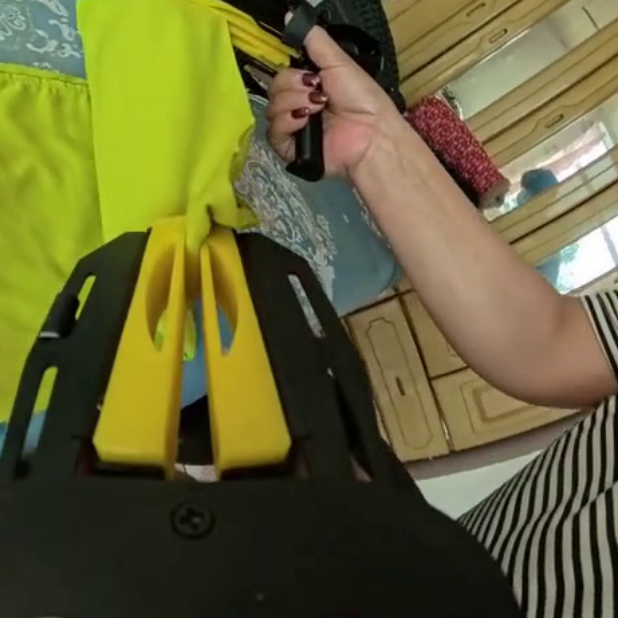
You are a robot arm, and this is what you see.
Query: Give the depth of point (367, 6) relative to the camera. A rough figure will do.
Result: 125 cm
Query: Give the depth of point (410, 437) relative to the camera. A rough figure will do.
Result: 239 cm
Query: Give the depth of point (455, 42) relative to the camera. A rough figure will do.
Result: 166 cm
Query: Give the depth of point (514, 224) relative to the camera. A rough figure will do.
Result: 191 cm
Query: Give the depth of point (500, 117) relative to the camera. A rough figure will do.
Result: 175 cm
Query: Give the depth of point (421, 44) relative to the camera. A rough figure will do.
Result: 173 cm
